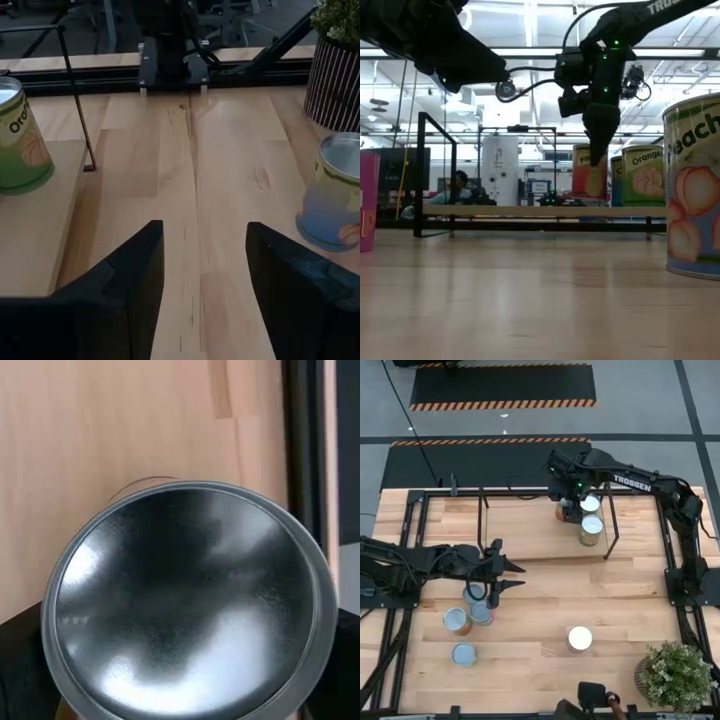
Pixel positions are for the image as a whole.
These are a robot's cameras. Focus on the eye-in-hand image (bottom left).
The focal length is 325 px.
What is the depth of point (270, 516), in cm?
7.7
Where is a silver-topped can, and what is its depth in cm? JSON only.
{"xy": [187, 600], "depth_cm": 8.1}
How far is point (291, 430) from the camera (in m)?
0.23
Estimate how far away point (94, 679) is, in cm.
8.2
